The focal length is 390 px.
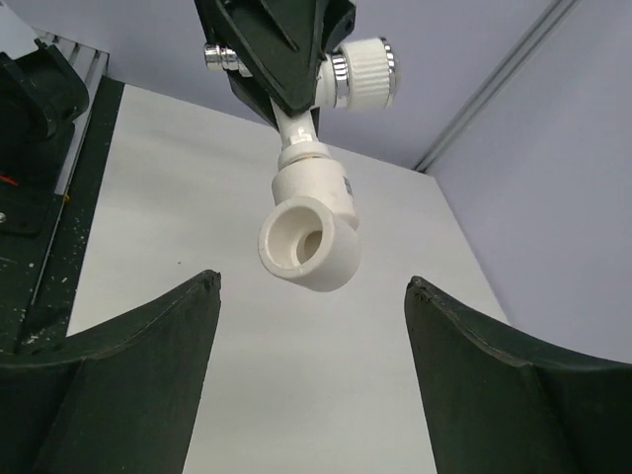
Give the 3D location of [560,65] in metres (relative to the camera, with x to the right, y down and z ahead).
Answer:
(0.449, -0.316, 0.707)

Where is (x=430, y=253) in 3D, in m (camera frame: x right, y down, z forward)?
(0.213, 0.032, 0.733)

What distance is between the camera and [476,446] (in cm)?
8.3

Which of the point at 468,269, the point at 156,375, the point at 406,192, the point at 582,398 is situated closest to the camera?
the point at 582,398

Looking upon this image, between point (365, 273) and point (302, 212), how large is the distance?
0.469m

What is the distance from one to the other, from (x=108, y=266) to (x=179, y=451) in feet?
1.241

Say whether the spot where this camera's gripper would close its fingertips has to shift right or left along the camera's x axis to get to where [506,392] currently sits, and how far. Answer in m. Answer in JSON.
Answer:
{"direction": "right", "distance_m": 0.037}

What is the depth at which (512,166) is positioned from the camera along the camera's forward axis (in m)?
0.766

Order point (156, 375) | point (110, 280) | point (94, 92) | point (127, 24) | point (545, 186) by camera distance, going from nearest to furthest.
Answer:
point (156, 375)
point (110, 280)
point (94, 92)
point (127, 24)
point (545, 186)

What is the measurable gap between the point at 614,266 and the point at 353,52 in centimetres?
59.1

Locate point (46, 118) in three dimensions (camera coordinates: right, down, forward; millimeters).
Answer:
(-258, -113, 365)

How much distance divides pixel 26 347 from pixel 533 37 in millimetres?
936

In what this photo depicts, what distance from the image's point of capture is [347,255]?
0.158 metres

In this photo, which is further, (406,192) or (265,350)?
(406,192)

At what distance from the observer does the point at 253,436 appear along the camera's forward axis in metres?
0.387

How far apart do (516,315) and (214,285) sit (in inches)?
27.66

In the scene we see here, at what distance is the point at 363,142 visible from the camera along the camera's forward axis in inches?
35.57

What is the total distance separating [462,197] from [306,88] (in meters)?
0.747

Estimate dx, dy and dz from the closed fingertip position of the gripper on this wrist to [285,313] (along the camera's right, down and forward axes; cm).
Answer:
(-3.8, 8.1, 34.9)

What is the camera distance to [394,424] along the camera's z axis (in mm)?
469

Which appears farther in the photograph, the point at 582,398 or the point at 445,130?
the point at 445,130

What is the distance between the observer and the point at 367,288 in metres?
0.596

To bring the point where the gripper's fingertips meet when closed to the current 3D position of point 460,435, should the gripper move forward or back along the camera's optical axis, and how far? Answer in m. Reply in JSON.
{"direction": "back", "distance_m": 0.058}

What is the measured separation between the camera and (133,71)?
68.7 cm

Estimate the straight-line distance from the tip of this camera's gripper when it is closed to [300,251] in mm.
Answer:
23

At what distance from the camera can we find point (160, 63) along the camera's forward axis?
0.684m

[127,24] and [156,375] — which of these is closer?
[156,375]
